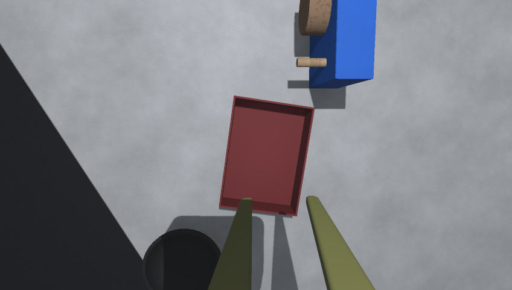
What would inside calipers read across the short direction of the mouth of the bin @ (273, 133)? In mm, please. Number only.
73
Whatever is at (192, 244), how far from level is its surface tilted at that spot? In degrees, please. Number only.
0
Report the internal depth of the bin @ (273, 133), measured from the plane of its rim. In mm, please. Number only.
27
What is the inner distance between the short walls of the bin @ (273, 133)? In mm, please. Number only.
103
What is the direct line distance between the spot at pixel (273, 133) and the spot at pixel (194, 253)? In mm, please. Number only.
152
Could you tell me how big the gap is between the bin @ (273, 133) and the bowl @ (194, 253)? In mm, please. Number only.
34
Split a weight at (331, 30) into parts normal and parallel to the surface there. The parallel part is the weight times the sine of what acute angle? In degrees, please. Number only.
90
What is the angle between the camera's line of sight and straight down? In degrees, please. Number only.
7
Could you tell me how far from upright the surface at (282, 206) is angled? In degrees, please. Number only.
2
